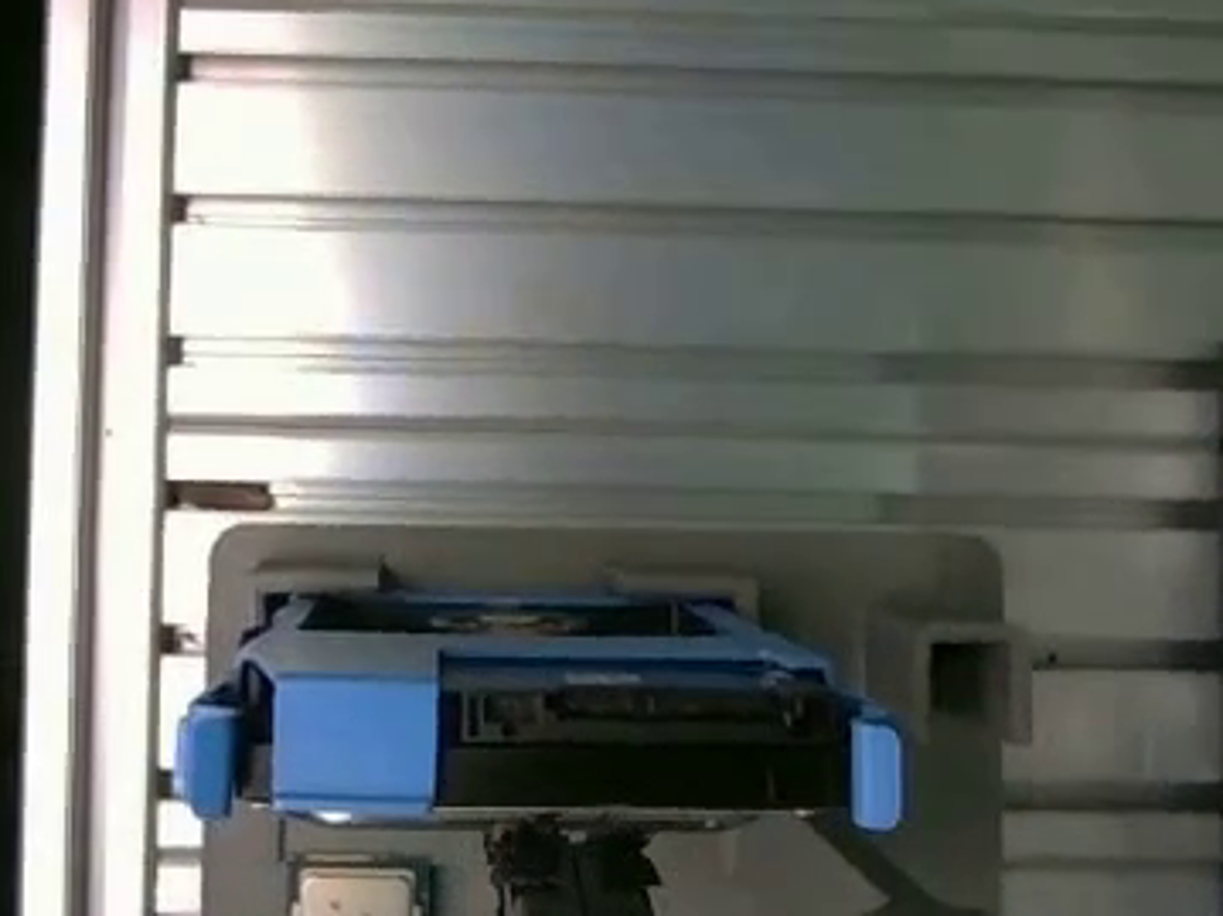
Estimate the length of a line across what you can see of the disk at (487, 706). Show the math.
Real size ≈ 11.2 cm
Edges: (192, 703), (880, 710)
Apparent size = sqrt((880 - 192)^2 + (710 - 703)^2) = 688 px
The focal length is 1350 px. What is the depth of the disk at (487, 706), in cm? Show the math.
Distance = focal length * real size / apparent size = 1350 * 11.2 / 688 = 22.0 cm
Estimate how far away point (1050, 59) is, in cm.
38.4
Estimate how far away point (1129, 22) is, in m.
0.39
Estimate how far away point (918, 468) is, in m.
0.38
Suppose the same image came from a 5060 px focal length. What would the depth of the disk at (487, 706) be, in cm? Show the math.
Distance = focal length * real size / apparent size = 5060 * 11.2 / 688 = 82.4 cm
